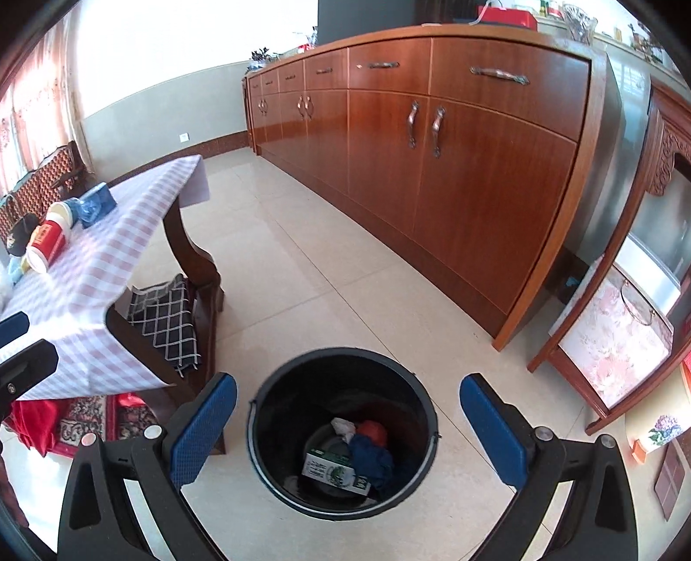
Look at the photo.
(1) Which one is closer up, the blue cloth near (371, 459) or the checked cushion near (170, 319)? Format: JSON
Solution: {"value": "blue cloth"}
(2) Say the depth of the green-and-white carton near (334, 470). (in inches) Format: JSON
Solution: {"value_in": 15.7}
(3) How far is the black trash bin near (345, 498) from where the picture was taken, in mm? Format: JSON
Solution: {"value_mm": 376}
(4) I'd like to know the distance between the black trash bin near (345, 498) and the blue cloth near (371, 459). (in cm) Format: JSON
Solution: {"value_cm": 10.6}
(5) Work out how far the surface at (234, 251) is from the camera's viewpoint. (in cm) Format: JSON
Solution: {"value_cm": 100.7}
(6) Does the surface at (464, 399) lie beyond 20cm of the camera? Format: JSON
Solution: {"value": false}
